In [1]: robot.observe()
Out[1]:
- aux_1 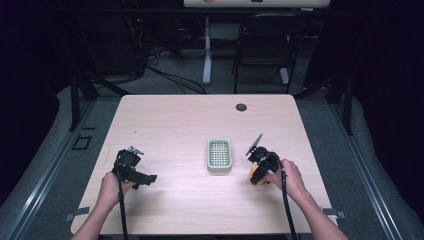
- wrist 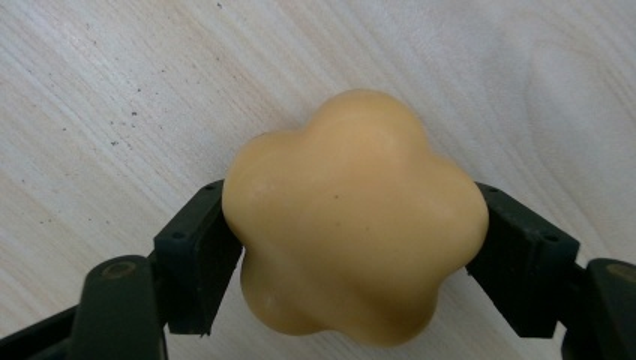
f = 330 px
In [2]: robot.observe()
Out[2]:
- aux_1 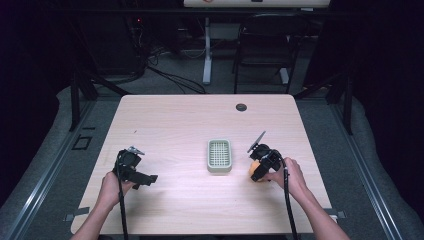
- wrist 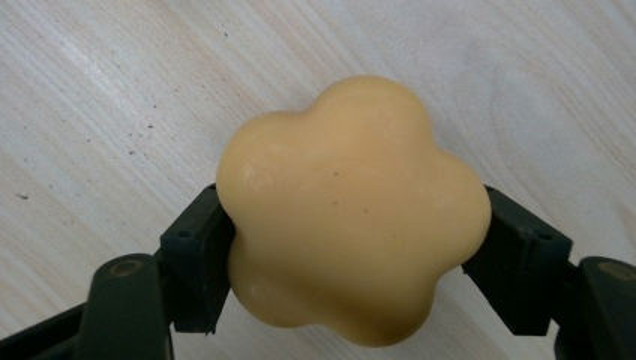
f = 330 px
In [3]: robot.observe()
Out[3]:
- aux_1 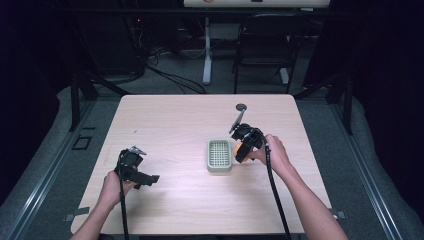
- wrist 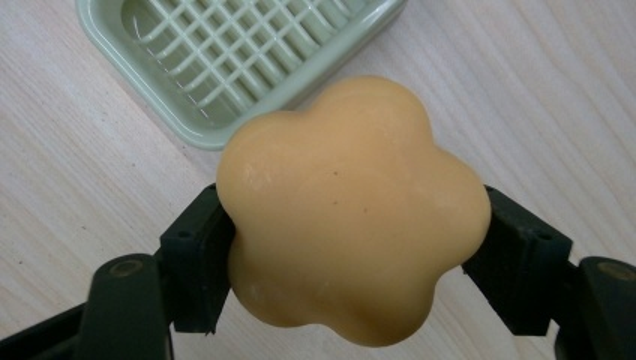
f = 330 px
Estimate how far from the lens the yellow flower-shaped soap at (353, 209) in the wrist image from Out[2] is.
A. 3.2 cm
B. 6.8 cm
B.
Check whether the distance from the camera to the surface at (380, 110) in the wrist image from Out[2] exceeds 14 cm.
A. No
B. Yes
A.
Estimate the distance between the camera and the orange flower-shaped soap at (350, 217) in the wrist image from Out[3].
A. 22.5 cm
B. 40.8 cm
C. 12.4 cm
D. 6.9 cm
D.
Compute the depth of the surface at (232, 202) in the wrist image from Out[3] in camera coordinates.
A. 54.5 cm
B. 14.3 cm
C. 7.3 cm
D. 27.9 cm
C.
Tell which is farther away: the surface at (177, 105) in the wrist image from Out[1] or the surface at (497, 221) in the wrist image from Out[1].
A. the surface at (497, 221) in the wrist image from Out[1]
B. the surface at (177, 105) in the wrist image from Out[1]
B.
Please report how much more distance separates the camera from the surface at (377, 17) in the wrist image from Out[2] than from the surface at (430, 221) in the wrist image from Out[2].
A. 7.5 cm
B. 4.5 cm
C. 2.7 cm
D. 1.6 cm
B.
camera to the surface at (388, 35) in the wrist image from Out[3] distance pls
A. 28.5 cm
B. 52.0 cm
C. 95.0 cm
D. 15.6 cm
D.
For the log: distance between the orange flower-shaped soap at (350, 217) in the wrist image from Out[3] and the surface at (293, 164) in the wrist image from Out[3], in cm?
1.7 cm
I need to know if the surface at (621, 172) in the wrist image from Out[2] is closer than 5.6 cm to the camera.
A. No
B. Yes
A.
